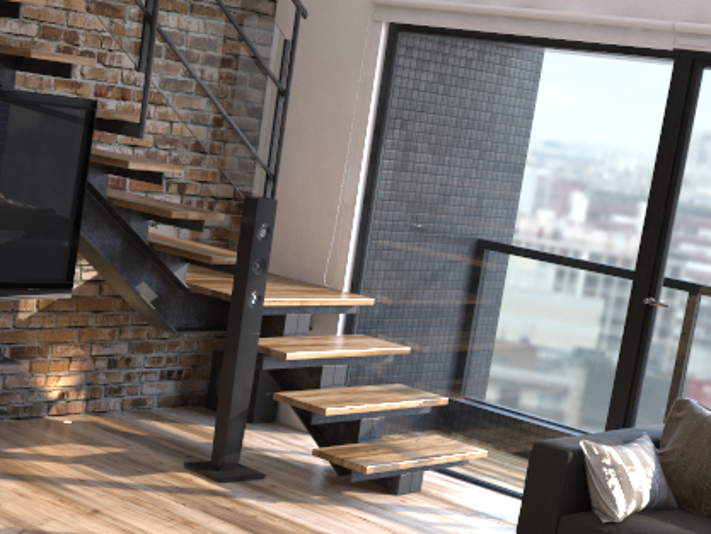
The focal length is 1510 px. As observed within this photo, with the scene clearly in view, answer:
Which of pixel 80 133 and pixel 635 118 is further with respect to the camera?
pixel 635 118

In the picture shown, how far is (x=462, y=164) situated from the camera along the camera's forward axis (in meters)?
7.12

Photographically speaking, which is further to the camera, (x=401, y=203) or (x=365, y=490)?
(x=401, y=203)

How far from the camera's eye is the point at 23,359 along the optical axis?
6914 millimetres

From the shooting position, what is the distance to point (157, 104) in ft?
23.9

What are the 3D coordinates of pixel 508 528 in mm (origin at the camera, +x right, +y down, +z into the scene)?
(648, 1099, 6321)

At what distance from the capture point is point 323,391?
22.2 feet

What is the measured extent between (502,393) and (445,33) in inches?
66.5

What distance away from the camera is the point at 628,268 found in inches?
258

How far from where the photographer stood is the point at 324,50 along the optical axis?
758cm

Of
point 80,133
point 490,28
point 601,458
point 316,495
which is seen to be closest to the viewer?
point 601,458

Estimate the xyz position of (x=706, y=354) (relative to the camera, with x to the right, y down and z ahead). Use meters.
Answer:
(1.46, 0.36, 6.33)

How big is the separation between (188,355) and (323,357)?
1232 millimetres

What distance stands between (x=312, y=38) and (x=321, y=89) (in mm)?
259

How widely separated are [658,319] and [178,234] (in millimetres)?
2444

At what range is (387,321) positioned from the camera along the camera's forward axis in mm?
7388

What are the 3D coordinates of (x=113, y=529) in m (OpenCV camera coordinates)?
(-0.89, 0.96, 5.47)

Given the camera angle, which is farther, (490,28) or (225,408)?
(490,28)

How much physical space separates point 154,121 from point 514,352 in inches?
79.9

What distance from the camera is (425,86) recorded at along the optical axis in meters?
7.27

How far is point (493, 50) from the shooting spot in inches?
277

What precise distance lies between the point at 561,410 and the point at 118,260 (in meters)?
2.07

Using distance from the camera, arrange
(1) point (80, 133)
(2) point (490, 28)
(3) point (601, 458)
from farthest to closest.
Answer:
(2) point (490, 28), (1) point (80, 133), (3) point (601, 458)
